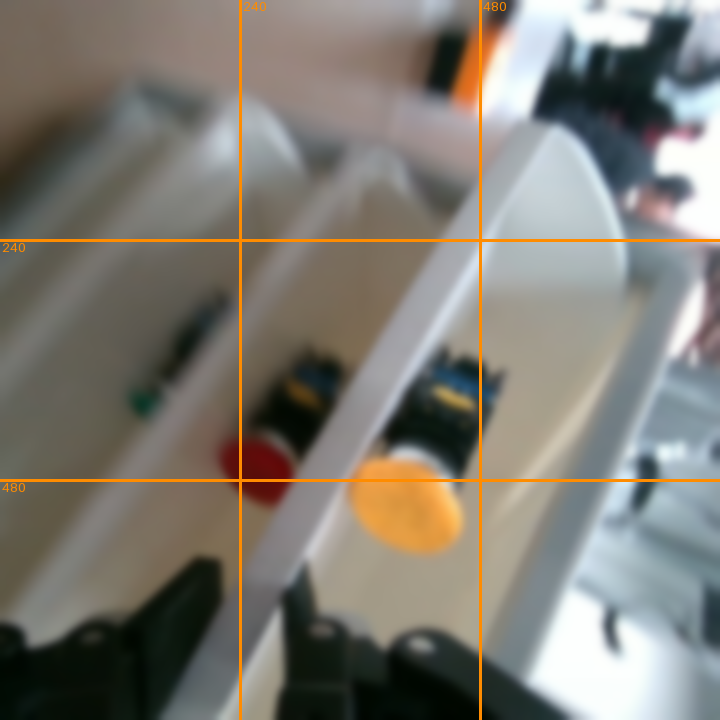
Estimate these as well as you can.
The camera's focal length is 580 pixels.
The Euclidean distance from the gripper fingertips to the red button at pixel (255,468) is 3 inches.
